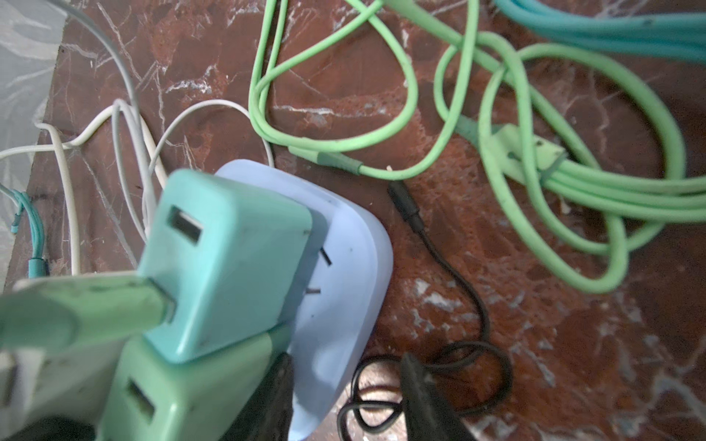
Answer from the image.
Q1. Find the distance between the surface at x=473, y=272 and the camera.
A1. About 10.1 cm.

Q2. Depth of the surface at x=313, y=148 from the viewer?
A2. About 11.7 cm.

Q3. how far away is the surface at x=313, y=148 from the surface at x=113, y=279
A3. About 8.5 cm.

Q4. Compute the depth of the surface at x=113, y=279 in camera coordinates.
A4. About 5.3 cm.

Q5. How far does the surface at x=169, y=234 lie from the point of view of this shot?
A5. About 6.0 cm.

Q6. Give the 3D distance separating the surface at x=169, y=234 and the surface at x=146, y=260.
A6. About 1.0 cm.

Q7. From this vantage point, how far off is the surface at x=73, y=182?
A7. About 26.3 cm.

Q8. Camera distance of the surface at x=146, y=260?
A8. About 6.3 cm.

